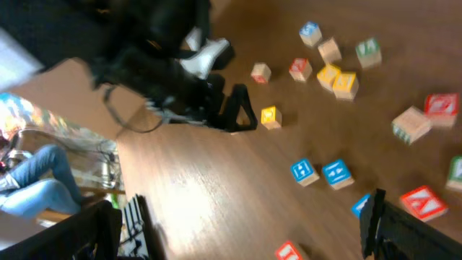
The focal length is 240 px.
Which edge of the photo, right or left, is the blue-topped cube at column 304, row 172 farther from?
left
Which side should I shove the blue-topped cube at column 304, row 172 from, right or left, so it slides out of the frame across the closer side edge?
left
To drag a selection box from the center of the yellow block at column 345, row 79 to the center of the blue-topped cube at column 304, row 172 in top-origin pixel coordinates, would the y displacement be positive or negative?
positive
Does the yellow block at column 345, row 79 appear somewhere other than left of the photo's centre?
yes
